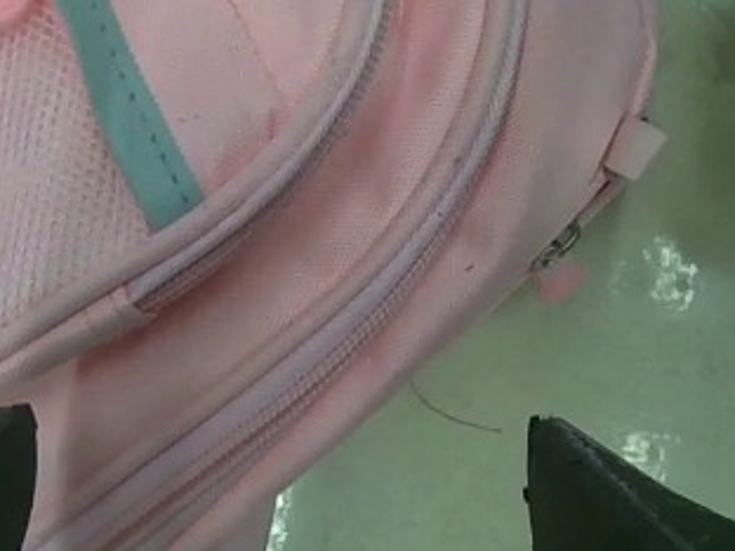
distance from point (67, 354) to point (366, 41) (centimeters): 7.1
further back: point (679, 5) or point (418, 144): point (679, 5)
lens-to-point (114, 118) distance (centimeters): 14.5
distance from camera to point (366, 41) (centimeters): 15.0
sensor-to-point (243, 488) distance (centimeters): 16.9
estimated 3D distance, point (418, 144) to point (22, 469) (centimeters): 8.1
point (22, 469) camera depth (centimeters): 13.9
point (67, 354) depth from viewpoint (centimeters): 15.0
